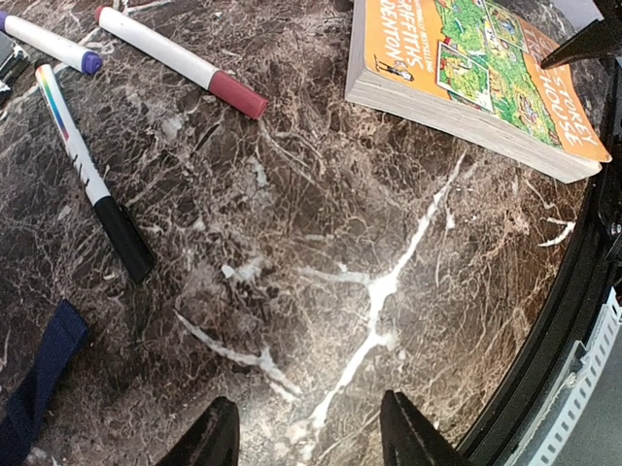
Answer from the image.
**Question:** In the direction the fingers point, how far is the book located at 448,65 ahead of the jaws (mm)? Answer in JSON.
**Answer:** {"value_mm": 122}

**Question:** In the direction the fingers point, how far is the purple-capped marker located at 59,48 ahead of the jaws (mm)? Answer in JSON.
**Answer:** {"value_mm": 100}

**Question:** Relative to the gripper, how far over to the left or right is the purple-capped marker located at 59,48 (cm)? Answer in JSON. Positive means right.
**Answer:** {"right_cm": -13.9}

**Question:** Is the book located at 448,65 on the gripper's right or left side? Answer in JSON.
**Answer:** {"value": "right"}

